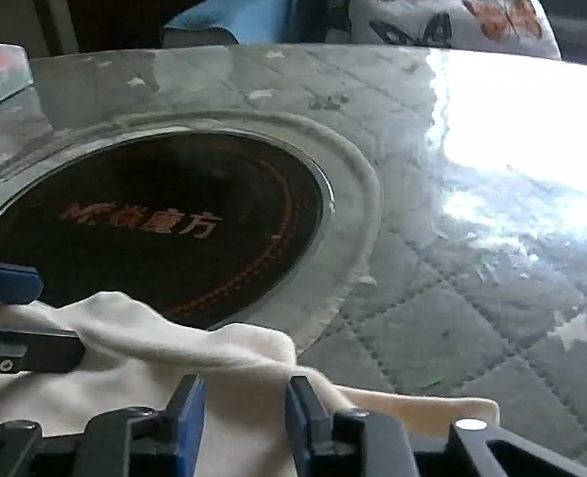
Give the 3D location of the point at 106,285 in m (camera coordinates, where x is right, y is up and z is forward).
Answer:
(-0.097, -0.024, 0.266)

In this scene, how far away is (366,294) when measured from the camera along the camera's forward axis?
0.243 metres

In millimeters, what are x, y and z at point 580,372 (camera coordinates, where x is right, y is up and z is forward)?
(119, -53, 193)

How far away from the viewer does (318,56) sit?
0.524 metres

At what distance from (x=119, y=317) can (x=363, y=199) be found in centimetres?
15.4

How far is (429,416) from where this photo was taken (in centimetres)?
15.7

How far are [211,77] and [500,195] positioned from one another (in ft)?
1.036

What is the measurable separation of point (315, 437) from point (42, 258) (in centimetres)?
25.0

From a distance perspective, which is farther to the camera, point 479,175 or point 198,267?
point 479,175

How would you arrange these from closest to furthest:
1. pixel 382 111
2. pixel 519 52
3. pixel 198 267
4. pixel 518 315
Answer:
pixel 518 315
pixel 198 267
pixel 382 111
pixel 519 52

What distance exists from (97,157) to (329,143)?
176 millimetres

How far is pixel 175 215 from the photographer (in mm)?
314

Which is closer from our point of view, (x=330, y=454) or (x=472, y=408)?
(x=330, y=454)

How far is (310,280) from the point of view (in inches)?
10.02

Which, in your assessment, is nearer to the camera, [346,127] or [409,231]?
[409,231]

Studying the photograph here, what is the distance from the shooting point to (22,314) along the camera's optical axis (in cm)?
22.2

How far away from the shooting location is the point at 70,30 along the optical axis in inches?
89.11

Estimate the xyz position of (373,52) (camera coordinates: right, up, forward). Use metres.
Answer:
(0.085, 0.191, 0.525)

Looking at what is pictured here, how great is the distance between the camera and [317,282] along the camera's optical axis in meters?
0.252

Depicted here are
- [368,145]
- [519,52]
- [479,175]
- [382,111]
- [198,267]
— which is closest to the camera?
[198,267]

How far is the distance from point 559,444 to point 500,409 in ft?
0.090

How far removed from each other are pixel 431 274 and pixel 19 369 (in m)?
0.185

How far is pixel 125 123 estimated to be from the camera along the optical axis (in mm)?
436
